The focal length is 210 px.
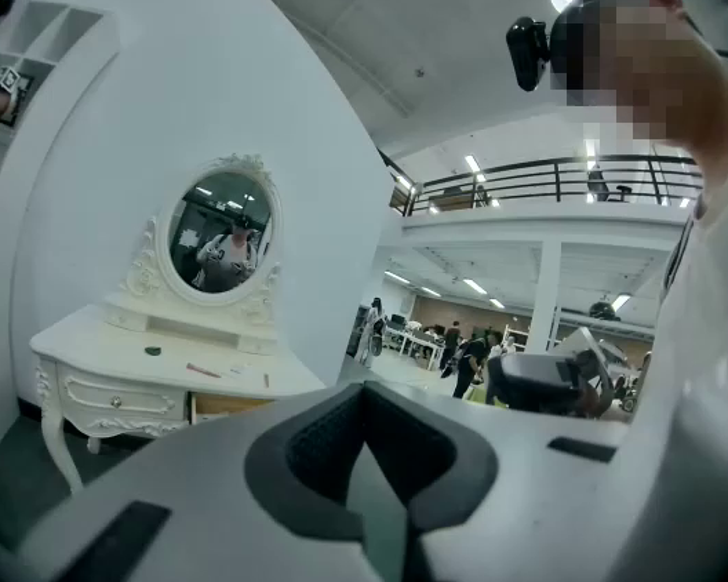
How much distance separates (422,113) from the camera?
3.598 metres

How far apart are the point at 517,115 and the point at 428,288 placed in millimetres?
4044

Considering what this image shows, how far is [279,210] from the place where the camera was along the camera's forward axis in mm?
918

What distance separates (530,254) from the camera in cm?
275.6

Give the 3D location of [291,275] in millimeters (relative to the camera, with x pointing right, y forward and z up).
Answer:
(-372, 1031, 80)

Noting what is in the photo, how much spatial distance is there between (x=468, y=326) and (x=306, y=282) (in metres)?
5.188

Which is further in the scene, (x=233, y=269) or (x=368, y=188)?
(x=368, y=188)

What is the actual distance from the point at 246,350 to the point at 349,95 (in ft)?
18.257

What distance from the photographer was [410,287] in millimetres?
5062

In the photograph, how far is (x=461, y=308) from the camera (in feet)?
17.105

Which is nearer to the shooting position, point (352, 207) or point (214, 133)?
point (214, 133)

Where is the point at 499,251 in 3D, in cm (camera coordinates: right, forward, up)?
(230.1, 313.5, 64.5)

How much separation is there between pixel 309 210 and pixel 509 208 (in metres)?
2.592

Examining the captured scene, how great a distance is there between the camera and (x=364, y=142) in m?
1.203

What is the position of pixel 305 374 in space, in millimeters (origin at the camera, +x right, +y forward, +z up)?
(-244, 828, -352)

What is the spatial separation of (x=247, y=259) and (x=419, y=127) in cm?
480.5

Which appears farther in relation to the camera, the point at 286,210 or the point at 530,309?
the point at 530,309

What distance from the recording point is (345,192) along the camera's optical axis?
1.164 m

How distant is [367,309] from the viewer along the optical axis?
170.83 inches

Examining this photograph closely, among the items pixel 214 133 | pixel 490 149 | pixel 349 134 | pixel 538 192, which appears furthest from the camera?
pixel 490 149

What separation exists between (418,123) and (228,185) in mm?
4739

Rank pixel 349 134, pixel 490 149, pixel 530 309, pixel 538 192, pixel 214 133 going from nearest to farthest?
pixel 214 133 → pixel 349 134 → pixel 538 192 → pixel 490 149 → pixel 530 309

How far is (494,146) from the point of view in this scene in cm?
366.1
